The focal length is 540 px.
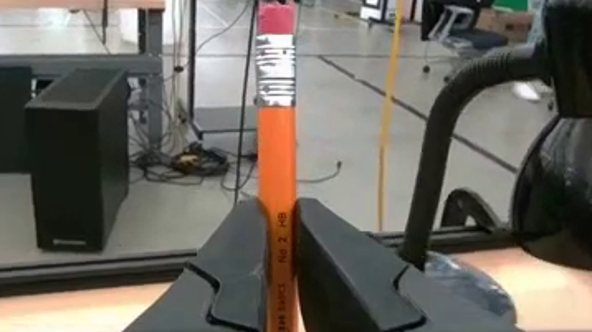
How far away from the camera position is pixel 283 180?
0.335ft

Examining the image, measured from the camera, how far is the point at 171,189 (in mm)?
2522

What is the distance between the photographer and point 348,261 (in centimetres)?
7.9

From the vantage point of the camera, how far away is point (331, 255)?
0.268 feet

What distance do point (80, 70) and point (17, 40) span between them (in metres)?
1.157

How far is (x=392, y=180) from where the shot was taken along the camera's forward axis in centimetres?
287.6

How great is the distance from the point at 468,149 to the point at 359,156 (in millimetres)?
721

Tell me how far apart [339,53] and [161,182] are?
10.591 ft

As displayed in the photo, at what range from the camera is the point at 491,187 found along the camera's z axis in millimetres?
2911

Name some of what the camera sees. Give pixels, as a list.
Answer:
- painted orange pencil (273,237)

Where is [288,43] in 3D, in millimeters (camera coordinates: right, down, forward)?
(-2, -24, 103)

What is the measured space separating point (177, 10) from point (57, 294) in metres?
2.750

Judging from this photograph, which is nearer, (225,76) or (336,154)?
(336,154)

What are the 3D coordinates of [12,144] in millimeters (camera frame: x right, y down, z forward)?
(-1337, -97, 2379)

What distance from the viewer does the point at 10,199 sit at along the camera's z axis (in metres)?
2.214

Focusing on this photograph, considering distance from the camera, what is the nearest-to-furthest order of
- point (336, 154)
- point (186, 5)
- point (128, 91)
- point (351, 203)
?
point (128, 91)
point (351, 203)
point (186, 5)
point (336, 154)

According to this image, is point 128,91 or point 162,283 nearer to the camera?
point 162,283

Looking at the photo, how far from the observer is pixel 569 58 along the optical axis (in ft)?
1.014
